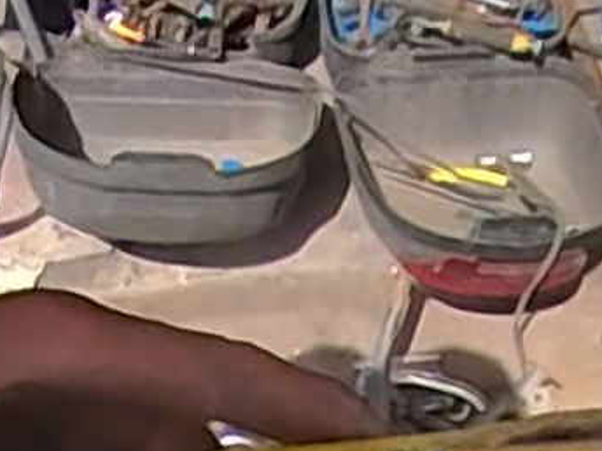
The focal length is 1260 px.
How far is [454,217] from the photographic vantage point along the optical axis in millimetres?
1700

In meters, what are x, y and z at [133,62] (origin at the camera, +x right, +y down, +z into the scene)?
(-0.217, -0.213, 1.654)

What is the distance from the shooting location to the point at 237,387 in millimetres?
283

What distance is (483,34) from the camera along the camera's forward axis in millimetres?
1721

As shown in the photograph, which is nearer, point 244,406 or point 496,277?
point 244,406

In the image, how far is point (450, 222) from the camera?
1703mm

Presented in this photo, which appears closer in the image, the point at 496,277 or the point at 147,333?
the point at 147,333

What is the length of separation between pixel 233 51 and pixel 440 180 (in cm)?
32.9

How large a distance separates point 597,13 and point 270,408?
64.80 inches

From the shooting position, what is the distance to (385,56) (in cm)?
173.2

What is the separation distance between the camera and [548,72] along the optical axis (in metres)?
1.74

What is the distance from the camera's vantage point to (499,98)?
1.71m

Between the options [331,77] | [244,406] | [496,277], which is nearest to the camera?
[244,406]

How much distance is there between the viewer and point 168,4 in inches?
65.74

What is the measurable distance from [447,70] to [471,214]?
0.20m

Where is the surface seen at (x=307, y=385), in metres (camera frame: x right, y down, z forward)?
(0.001, 0.036, 0.284)

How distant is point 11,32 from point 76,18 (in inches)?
3.35

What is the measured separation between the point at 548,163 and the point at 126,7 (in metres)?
0.60

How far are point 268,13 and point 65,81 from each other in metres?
0.30

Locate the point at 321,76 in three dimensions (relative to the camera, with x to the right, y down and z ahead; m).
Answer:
(0.028, -0.206, 1.737)

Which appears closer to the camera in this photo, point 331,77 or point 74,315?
point 74,315

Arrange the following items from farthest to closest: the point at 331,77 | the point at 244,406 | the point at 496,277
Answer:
the point at 331,77 → the point at 496,277 → the point at 244,406

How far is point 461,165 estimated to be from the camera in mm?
1716
